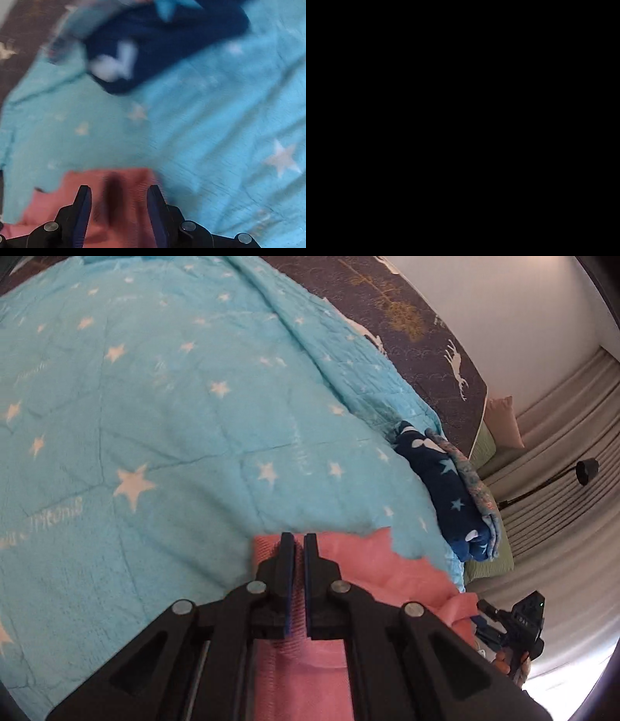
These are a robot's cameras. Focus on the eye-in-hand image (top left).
- Checking: how far is pixel (180,63) from pixel (189,135)? In centimeters, please. Digits only.
= 8.7
- In terms of distance to the camera, which is greater: pixel (189,135) or pixel (254,181)?
= pixel (189,135)
- Find the real distance, not the image one, between pixel (2,46) and pixel (96,25). In centimeters, please. Digits only.
= 107.9
- Estimate the camera's range to pixel (203,69). In centimeters, please. Digits only.
= 18.3
- Depth estimate for pixel (45,12), please. In centimeters, please. Digits only.
= 63.4
- For pixel (180,63) and pixel (2,46), whose distance to the camera is larger?
= pixel (2,46)
